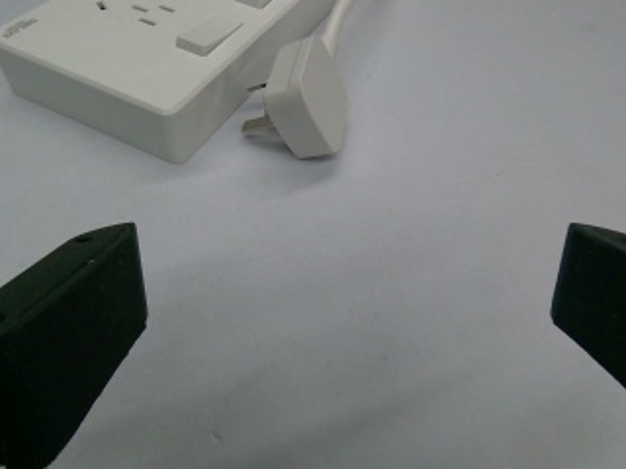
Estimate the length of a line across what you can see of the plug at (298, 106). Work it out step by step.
Real size: about 4.2 cm
Edge pixels: (290, 149), (314, 36)
Apparent size = sqrt((314 - 290)^2 + (149 - 36)^2) = 116 px
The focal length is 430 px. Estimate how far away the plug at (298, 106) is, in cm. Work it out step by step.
Depth = focal length * real size / apparent size = 430 * 4.2 / 116 = 15.6 cm
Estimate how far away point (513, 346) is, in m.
0.134
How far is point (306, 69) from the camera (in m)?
0.148
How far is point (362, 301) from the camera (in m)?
0.138
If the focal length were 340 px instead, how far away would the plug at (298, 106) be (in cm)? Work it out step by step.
Depth = focal length * real size / apparent size = 340 * 4.2 / 116 = 12.3 cm
